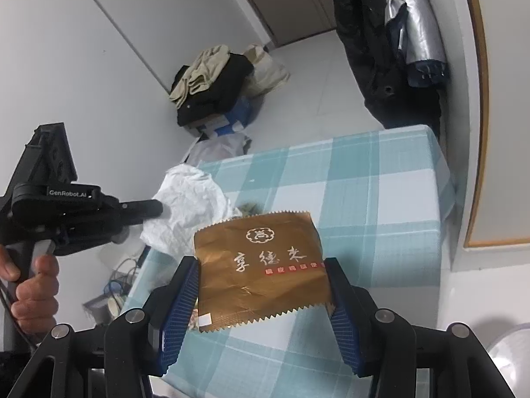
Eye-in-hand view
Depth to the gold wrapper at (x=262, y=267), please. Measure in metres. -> 0.10 m
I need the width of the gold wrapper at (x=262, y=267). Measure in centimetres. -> 5 cm
